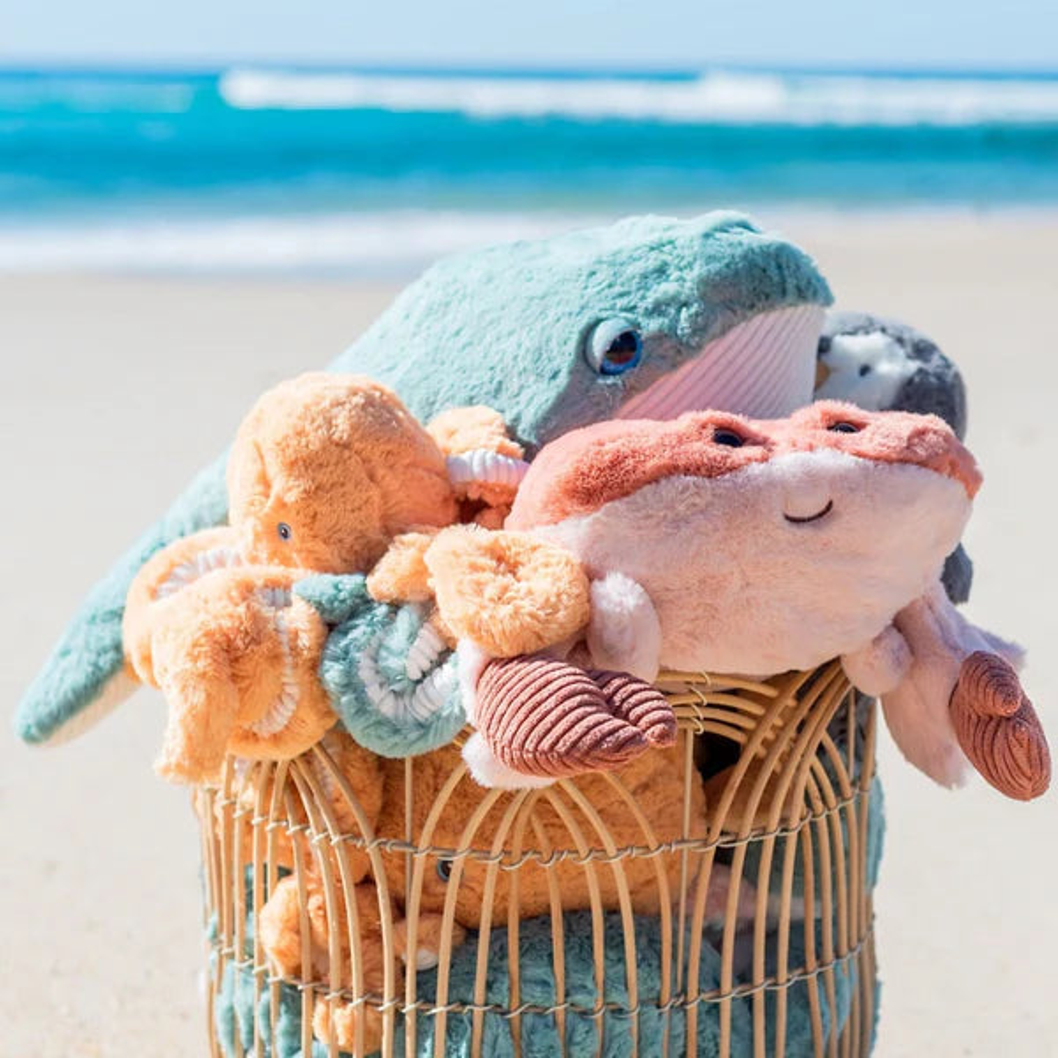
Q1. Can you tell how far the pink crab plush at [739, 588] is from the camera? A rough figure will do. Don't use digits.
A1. four feet

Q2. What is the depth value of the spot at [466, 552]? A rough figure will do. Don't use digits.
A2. four feet

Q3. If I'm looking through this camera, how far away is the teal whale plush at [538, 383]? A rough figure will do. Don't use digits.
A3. five feet

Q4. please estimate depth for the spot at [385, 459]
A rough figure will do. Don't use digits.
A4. five feet

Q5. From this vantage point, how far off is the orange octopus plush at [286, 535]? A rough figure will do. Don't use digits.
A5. five feet

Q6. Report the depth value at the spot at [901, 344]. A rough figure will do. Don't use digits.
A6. five feet

